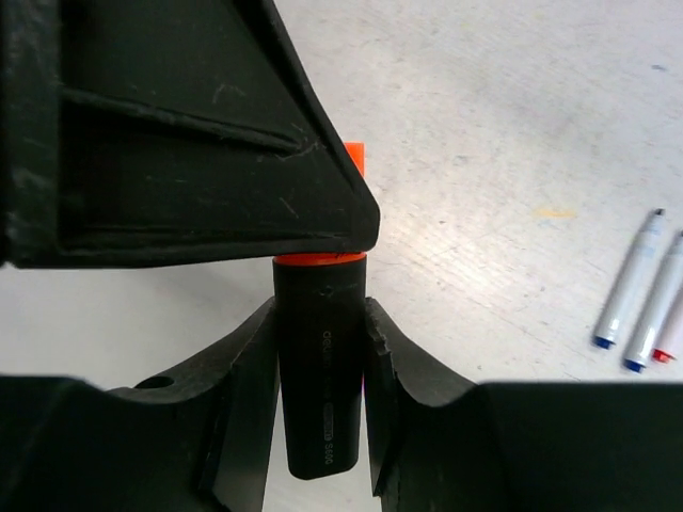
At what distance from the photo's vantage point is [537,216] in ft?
0.795

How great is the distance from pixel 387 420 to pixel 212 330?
0.579 feet

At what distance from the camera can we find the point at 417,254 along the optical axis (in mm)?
241

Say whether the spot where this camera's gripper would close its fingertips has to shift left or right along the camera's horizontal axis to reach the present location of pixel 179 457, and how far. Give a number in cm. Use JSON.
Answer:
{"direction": "left", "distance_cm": 1.6}

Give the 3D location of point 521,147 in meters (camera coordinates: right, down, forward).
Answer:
(0.105, -0.067, 0.242)

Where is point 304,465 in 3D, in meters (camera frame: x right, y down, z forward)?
(-0.012, 0.067, 0.138)

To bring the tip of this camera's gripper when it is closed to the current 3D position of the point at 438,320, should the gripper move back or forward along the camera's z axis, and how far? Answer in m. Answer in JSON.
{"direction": "forward", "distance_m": 0.091}

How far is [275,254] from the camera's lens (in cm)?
9.0

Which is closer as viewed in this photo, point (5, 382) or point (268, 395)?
point (5, 382)

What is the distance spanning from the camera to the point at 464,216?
241 mm

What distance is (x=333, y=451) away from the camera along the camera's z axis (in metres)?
0.138

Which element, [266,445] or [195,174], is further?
[266,445]

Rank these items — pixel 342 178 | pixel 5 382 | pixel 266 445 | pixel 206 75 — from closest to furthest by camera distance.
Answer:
1. pixel 5 382
2. pixel 206 75
3. pixel 342 178
4. pixel 266 445

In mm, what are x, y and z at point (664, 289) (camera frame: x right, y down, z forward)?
(185, 16, 237)

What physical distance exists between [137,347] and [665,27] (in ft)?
1.181

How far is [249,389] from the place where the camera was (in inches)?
3.79

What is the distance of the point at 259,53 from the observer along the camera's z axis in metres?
0.081

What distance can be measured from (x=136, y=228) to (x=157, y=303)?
182 millimetres

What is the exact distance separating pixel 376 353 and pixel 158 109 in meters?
0.070

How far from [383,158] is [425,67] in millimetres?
58

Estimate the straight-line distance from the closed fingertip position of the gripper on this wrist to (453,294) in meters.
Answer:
0.116

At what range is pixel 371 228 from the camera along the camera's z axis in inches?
4.30

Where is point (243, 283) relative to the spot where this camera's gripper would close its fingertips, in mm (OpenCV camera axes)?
(-49, -5, 88)

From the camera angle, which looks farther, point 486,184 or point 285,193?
point 486,184

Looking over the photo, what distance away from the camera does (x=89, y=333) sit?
23.5 centimetres

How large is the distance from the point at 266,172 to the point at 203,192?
0.014m

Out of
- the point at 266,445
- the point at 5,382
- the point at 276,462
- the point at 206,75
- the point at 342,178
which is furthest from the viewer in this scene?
the point at 276,462
